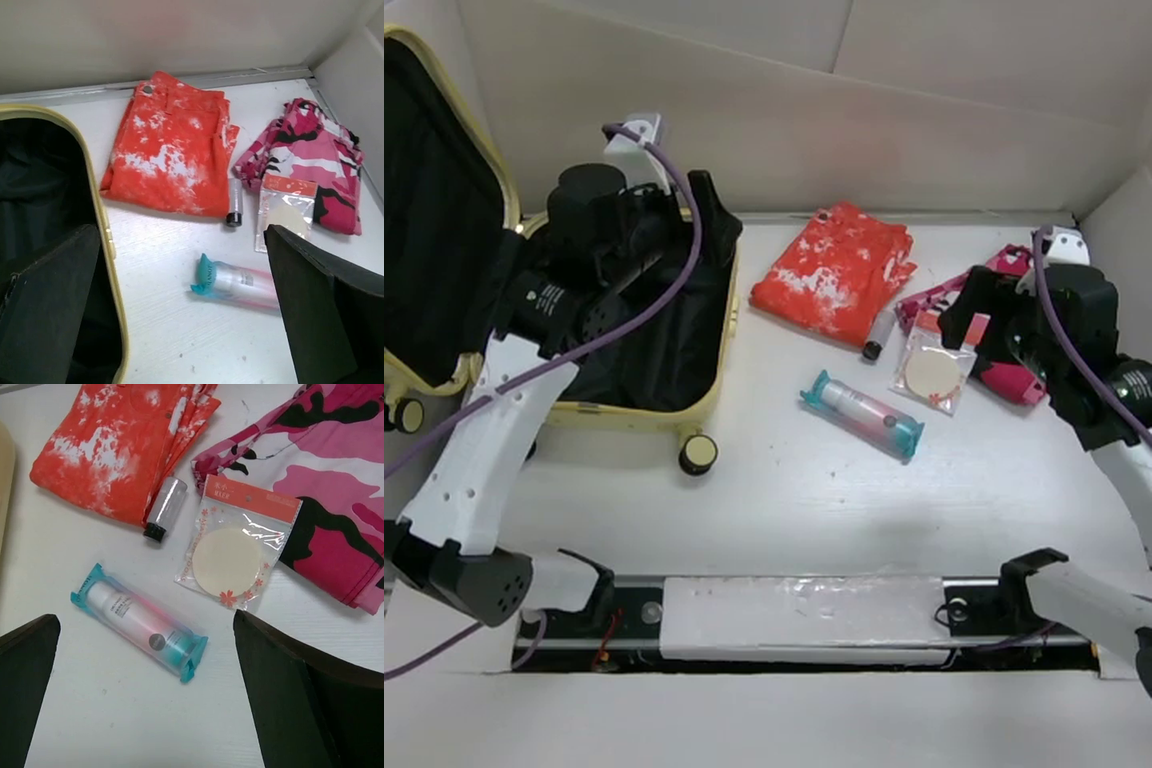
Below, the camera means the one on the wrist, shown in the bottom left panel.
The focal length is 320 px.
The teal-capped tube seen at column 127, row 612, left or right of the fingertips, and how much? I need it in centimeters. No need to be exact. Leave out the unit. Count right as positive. -3
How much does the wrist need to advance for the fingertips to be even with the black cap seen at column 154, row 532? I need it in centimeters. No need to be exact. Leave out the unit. 25
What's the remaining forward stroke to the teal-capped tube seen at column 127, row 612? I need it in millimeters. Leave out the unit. 150
